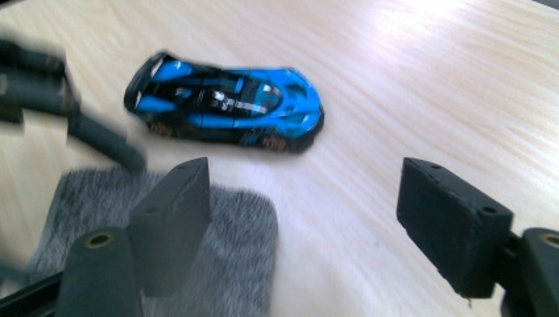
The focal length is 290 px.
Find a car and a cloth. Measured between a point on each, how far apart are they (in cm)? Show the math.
Car: pixel (227, 105), depth: about 21.2 cm
Cloth: pixel (240, 258), depth: about 16.0 cm
Difference in the image plane: about 9.6 cm
Depth difference = 21.2 - 16.0 = 5.2 cm
Straight-line distance = sqrt(difference in the image plane^2 + depth difference^2) = sqrt(9.6^2 + 5.2^2) = 10.9 cm
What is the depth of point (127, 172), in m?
0.175
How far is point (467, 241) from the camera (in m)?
0.068
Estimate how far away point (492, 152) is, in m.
0.207
